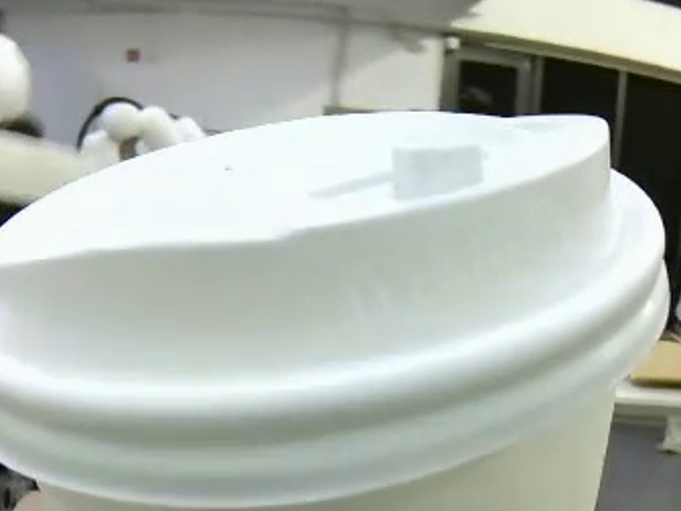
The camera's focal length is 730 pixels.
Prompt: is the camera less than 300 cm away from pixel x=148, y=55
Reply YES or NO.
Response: NO

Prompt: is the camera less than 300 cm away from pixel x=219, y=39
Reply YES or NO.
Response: NO

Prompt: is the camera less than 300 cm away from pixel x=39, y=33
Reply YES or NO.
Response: NO

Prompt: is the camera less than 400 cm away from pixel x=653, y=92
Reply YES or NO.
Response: NO

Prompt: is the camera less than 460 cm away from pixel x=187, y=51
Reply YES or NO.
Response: NO

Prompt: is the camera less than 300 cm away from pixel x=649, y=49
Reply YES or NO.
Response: NO

